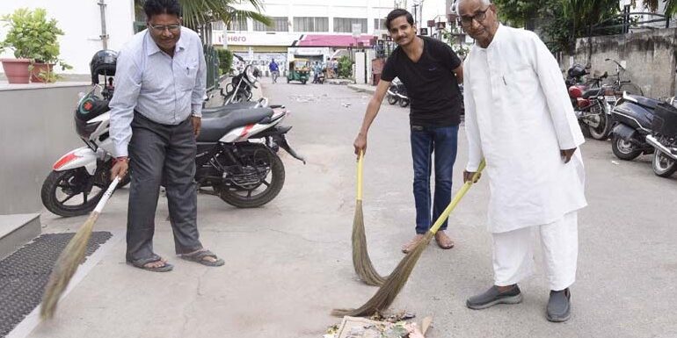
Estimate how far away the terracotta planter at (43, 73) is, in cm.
612.9
